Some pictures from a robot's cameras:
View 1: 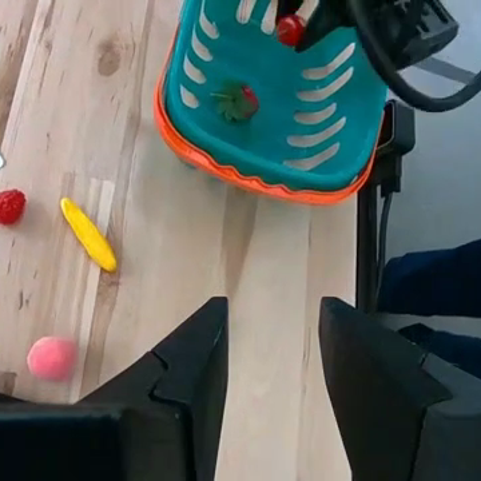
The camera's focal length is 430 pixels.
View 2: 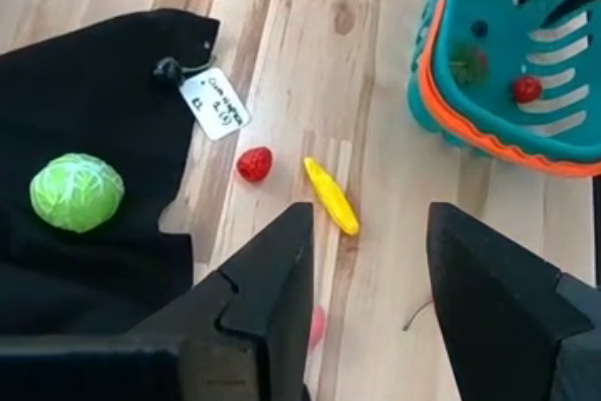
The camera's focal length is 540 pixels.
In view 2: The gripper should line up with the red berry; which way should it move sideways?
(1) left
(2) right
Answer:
(2)
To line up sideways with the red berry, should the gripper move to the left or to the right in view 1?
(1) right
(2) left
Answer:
(2)
